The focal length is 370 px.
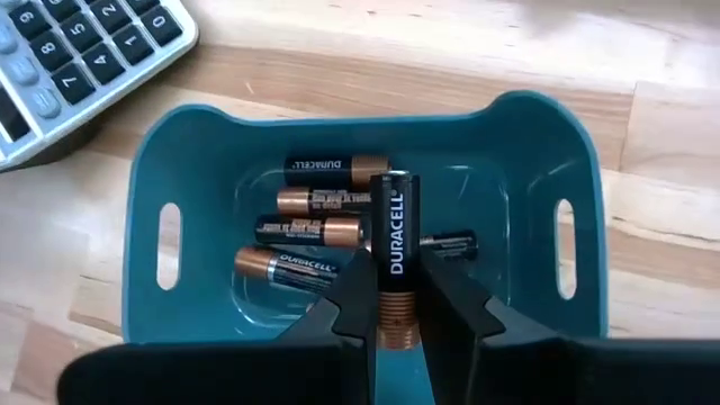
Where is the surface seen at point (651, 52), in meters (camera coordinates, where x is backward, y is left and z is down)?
(-0.170, -0.134, -0.071)

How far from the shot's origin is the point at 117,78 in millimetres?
180

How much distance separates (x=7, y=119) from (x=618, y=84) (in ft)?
0.959

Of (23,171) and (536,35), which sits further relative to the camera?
(23,171)

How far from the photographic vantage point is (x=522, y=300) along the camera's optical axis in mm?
154

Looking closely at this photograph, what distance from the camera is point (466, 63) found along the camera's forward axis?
0.180m

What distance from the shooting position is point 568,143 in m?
0.117

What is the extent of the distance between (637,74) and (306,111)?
160mm

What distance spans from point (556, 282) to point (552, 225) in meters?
0.021

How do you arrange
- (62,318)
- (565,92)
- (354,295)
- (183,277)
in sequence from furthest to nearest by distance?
(62,318) → (565,92) → (183,277) → (354,295)

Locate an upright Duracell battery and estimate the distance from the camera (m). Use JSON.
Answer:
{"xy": [395, 243], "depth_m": 0.096}

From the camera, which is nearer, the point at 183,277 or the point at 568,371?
the point at 568,371

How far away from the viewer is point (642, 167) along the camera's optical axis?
0.546 feet

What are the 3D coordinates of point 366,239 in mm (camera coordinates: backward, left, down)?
(-167, 0, 16)

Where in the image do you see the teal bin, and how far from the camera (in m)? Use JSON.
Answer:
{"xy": [541, 146], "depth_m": 0.129}

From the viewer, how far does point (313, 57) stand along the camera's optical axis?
0.624 ft

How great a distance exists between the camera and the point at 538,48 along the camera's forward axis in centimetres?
17.7

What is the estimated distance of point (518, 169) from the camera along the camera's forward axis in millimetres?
152

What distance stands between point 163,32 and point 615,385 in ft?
0.726
